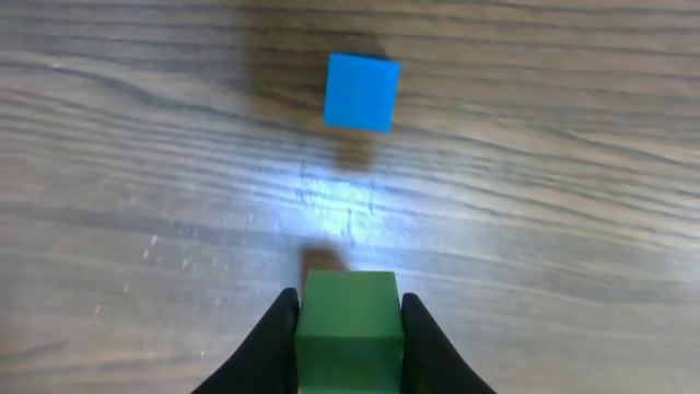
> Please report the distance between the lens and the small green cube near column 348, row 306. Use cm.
8.8 cm
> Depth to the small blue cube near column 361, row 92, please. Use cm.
13.7 cm
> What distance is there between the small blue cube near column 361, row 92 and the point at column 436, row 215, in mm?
78 mm
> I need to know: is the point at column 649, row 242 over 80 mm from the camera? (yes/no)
yes
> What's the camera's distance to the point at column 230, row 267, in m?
0.194 m
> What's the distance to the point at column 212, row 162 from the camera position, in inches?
6.8 in
